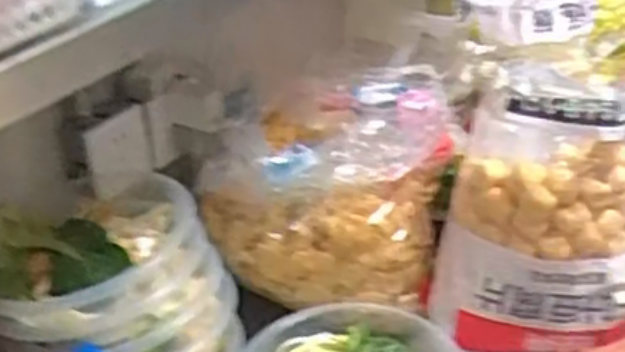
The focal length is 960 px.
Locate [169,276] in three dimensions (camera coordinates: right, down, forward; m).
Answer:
(-0.138, 0.097, 0.928)

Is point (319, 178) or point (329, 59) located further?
point (329, 59)

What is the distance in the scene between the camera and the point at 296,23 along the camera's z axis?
135.7 cm

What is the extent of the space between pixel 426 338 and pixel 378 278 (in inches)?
3.26

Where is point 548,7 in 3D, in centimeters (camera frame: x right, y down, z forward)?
(33.3, -23.7, 135.5)

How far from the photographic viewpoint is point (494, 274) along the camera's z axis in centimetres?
98.1

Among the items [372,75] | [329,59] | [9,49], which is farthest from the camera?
[329,59]

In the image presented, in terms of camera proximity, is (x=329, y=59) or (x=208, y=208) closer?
(x=208, y=208)

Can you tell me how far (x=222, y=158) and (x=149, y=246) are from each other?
151mm

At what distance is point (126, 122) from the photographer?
1.041 meters

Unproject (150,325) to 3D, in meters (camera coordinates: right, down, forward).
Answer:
(-0.155, 0.143, 0.923)

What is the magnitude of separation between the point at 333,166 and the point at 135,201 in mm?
217

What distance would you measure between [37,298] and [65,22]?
0.376 m

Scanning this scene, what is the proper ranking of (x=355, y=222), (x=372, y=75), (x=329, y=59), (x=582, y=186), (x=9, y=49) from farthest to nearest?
1. (x=329, y=59)
2. (x=372, y=75)
3. (x=355, y=222)
4. (x=582, y=186)
5. (x=9, y=49)

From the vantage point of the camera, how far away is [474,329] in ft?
3.324

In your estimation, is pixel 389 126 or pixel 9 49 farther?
pixel 389 126

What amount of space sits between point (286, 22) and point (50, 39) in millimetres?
767

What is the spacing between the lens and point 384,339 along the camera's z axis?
104.3 centimetres

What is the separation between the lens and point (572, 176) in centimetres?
94.8

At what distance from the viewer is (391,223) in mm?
1071

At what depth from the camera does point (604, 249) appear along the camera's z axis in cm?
96.6

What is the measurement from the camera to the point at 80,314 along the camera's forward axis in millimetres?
876

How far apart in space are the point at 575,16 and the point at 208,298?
0.715m
